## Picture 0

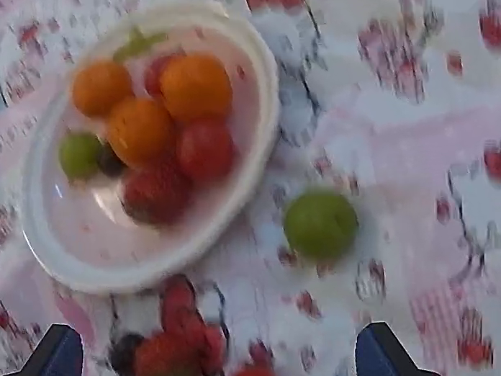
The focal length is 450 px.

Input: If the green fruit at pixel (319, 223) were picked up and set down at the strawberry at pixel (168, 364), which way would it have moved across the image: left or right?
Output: Left.
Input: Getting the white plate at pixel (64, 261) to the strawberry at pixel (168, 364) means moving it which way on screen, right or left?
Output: Right.
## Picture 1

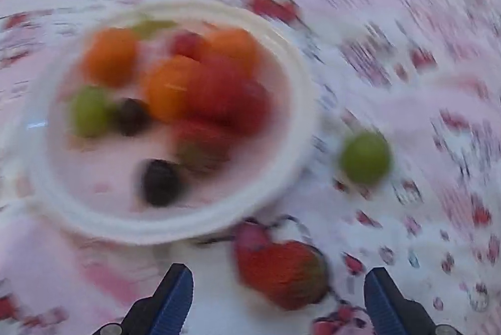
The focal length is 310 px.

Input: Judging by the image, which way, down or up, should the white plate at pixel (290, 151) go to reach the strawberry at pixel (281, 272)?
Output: Down.
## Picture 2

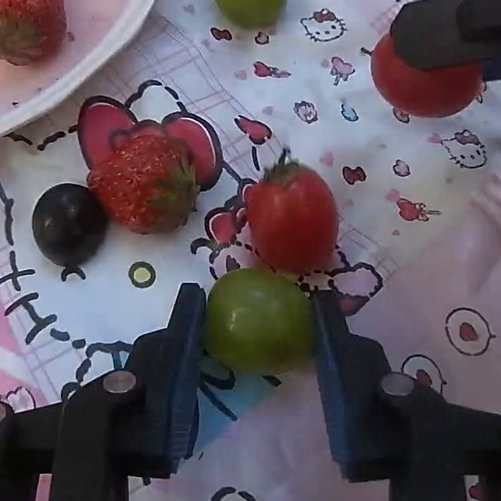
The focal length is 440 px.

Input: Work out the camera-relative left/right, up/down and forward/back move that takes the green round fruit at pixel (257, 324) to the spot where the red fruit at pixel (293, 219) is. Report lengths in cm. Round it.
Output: 1 cm right / 3 cm up / 1 cm forward.
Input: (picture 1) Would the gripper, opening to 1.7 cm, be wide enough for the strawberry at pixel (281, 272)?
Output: No.
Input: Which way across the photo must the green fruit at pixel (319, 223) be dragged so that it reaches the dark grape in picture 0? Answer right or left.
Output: Left.
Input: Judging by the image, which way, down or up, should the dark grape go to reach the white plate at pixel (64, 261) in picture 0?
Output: Up.
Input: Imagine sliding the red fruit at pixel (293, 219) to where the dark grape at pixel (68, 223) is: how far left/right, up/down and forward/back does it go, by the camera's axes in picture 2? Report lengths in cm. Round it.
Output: 7 cm left / 0 cm down / 1 cm forward.
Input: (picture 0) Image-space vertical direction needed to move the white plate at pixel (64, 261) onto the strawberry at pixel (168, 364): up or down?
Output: Down.
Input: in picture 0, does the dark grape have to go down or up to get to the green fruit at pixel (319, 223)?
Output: Up.
